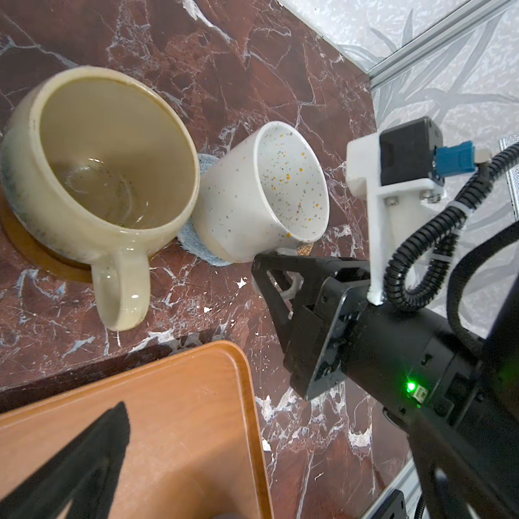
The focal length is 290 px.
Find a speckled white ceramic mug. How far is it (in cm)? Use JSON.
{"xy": [258, 193], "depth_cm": 19.3}
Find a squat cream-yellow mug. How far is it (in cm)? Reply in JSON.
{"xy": [100, 171], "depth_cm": 23.0}
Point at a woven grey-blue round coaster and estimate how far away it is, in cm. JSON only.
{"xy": [188, 245], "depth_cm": 27.4}
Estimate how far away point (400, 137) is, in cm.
15.3
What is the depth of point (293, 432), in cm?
33.5
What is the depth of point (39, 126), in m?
0.13
